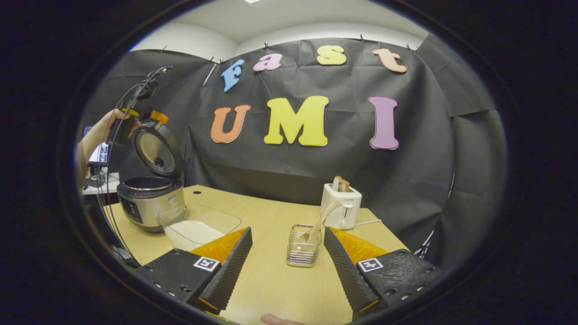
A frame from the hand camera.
Pixel [245, 169] appears at a camera distance of 0.869m.
The chopstick holder seen at [303, 246] appears at a camera distance of 0.300m.
Pixel [181, 143] appears at a camera distance of 0.947m.
Pixel [286, 133] appears at a camera distance of 0.775m.
Pixel [293, 220] appears at a camera distance of 0.592m.
